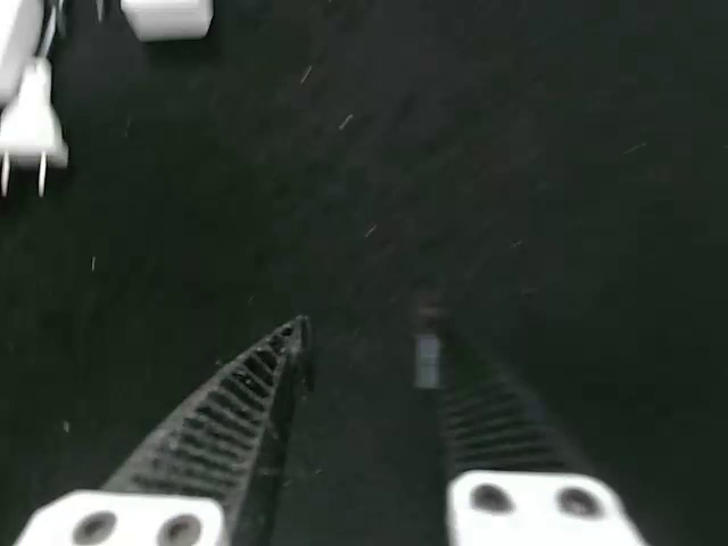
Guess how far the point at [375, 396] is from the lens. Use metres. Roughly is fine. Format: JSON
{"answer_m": 0.19}
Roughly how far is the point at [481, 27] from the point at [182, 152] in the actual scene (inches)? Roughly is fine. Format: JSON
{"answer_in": 5}
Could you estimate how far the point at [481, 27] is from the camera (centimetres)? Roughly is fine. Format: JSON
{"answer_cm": 22}
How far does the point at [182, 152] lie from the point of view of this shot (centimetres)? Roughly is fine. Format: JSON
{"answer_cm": 20}
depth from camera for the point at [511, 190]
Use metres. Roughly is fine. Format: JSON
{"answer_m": 0.21}
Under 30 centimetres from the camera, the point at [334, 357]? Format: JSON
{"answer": true}
